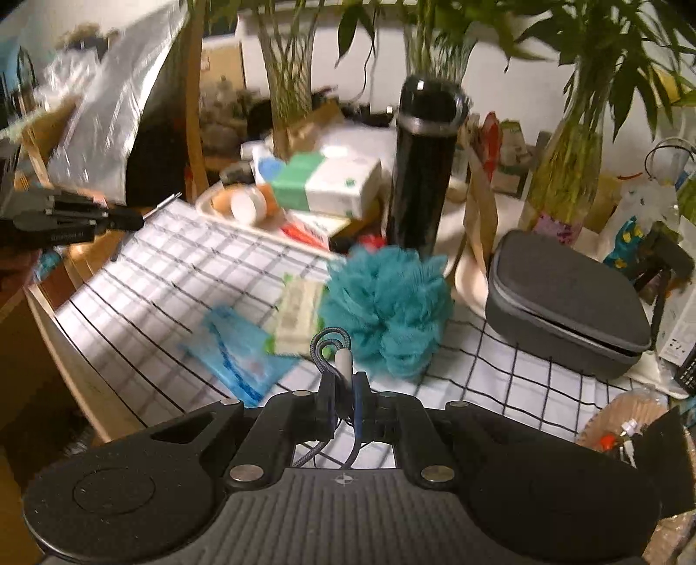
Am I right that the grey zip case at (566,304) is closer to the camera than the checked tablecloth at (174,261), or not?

yes

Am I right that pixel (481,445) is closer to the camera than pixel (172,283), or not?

yes

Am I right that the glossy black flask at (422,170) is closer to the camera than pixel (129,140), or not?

yes

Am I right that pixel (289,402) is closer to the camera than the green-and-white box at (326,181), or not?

yes

